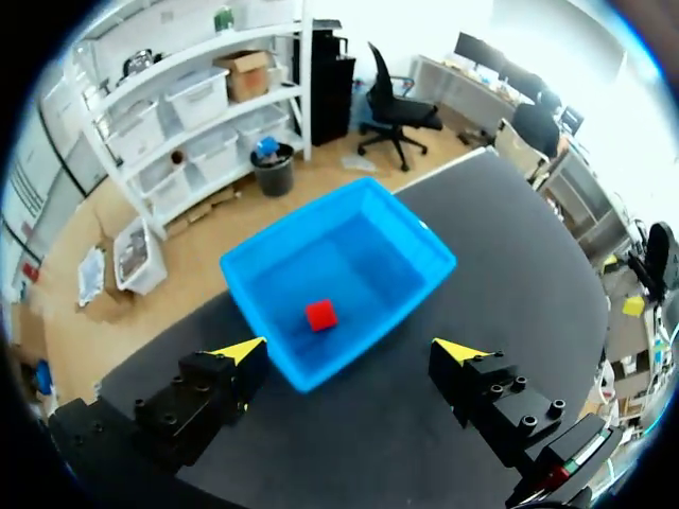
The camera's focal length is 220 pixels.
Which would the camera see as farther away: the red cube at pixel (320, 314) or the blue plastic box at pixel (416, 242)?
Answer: The blue plastic box
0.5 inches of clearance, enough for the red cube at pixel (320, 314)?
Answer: No
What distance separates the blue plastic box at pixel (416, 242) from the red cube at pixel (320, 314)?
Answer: 6.0 inches
